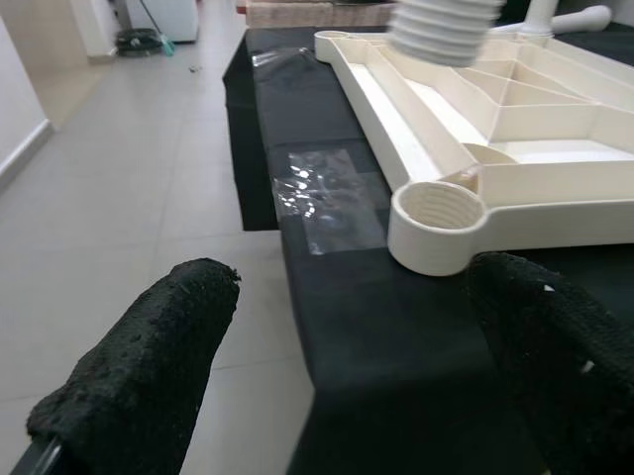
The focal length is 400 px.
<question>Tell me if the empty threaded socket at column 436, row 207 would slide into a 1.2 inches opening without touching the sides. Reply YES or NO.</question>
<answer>NO</answer>
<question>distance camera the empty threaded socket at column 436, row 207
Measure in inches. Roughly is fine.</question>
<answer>10 inches</answer>
